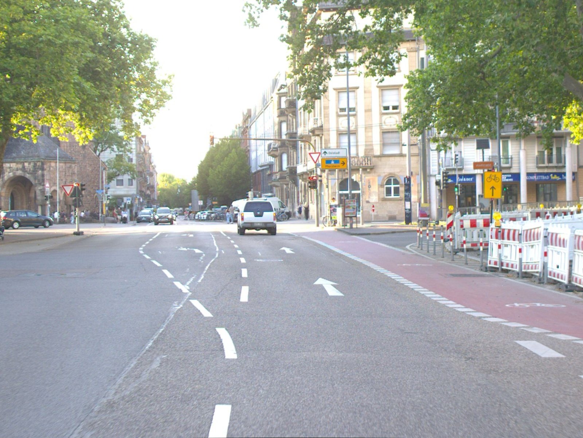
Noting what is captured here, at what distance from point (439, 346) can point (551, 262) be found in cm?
1104

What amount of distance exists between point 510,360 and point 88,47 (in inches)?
1602

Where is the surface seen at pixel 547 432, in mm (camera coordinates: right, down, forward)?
(1779, 1472, 8694)

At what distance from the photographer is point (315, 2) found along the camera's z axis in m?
42.2

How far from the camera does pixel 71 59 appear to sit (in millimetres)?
53350

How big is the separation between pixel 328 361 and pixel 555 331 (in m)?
4.24

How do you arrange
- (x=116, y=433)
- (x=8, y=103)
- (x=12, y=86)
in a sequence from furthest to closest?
(x=8, y=103)
(x=12, y=86)
(x=116, y=433)

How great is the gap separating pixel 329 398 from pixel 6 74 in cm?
4242

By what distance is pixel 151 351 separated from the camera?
13.1m

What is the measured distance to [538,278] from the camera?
86.3 feet

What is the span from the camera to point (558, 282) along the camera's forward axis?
79.6ft

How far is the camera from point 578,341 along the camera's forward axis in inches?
576

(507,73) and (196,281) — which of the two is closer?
(196,281)

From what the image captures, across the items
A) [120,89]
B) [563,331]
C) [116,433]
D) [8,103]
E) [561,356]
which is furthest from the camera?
[120,89]

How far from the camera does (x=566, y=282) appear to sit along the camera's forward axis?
24139 mm

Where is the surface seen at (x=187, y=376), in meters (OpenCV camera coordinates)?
(-0.94, 1.41, 11.27)

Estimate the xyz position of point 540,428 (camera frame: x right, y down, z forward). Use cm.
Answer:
(175, 146, 879)

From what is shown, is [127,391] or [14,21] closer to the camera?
[127,391]

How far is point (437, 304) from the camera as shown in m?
19.6

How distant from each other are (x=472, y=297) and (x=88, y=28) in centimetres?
3440

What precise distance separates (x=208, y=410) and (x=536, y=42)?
17843 millimetres

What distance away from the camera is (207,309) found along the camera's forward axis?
59.9 feet

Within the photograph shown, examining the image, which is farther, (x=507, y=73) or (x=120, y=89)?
(x=120, y=89)
